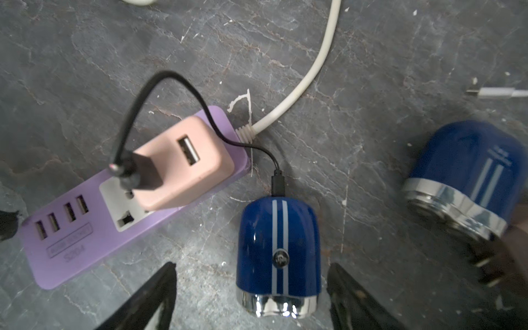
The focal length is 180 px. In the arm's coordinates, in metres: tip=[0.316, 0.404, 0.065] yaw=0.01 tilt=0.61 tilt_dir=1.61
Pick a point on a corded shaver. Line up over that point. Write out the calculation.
Corded shaver: pixel (278, 251)
Spot straight below the gripper: (256, 258)
Gap right in the picture ≈ 0.014 m
Gap up in the picture ≈ 0.004 m
Picture right, in the arm's axes = (cos(yaw), sin(yaw)) = (cos(0.01), sin(0.01)) = (1.000, 0.010)
Picture up, in the arm's axes = (-sin(yaw), cos(yaw)) = (-0.010, 1.000)
Move = gap right × picture right + gap up × picture up = 0.014 × (1.000, 0.010) + 0.004 × (-0.010, 1.000) = (0.014, 0.004) m
Goal = tip + move = (0.316, 0.404) + (0.014, 0.004) = (0.330, 0.408) m
Distance to move = √(0.014² + 0.004²) = 0.015 m
Already lined up (within 0.02 m)? 0.015 < 0.02, so yes
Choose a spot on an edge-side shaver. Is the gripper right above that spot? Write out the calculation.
Edge-side shaver: pixel (462, 182)
Spot straight below the gripper: (256, 258)
Gap right in the picture ≈ 0.126 m
Gap up in the picture ≈ 0.044 m
Picture right, in the arm's axes = (cos(yaw), sin(yaw)) = (cos(0.01), sin(0.01)) = (1.000, 0.010)
Picture up, in the arm's axes = (-sin(yaw), cos(yaw)) = (-0.010, 1.000)
Move = gap right × picture right + gap up × picture up = 0.126 × (1.000, 0.010) + 0.044 × (-0.010, 1.000) = (0.126, 0.045) m
Goal = tip + move = (0.316, 0.404) + (0.126, 0.045) = (0.442, 0.449) m
Distance to move = √(0.126² + 0.045²) = 0.134 m
Lined up (within 0.02 m)? 0.134 ≥ 0.02, so no
